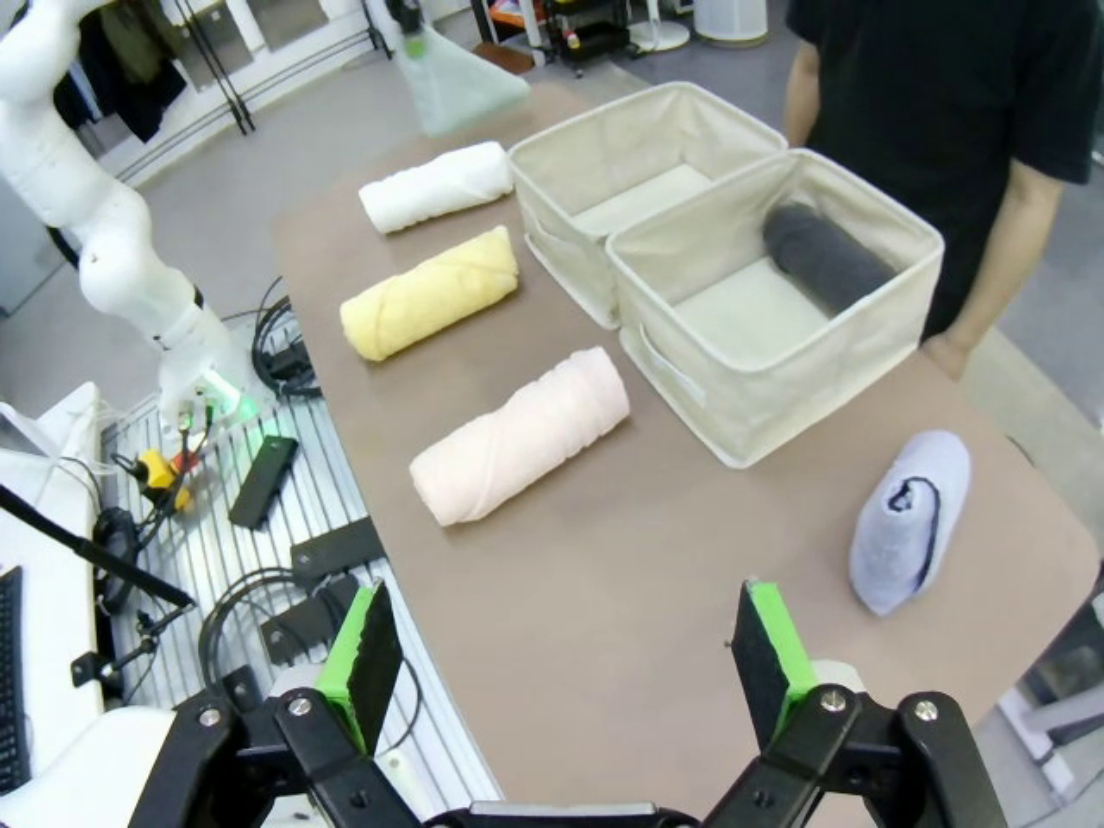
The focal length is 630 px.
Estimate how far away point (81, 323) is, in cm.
268.6
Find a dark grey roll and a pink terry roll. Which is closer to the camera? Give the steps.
Dark grey roll: at (811, 249), depth ≈ 62.6 cm
Pink terry roll: at (501, 452), depth ≈ 56.6 cm
Compare the depths: 56.6 < 62.6
Closer: pink terry roll
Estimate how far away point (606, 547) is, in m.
0.57
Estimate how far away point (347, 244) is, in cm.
90.7
